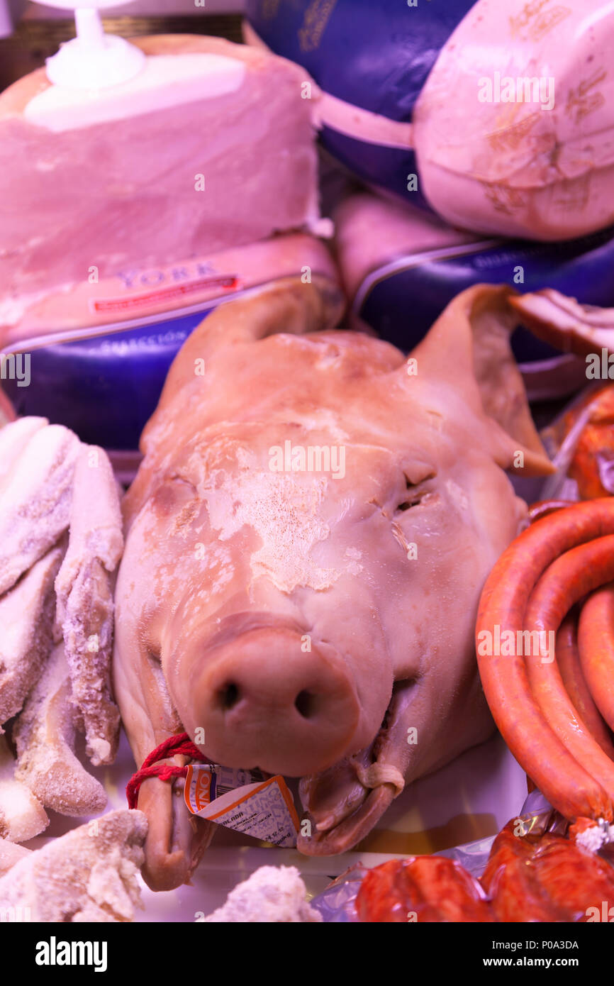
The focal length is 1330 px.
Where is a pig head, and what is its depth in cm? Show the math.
Pixel: (321, 550)
Edge pixels: (159, 880), (371, 338)
Size in the image = √((371 − 159)² + (880 − 338)²) = 582 px
Physical size ≈ 31.0 cm
Depth = focal length × physical size ÷ size in the image = 1330 × 31.0 ÷ 582 = 70.8 cm
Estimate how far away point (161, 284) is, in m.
0.922
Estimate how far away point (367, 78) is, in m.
0.873
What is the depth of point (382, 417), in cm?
75.4
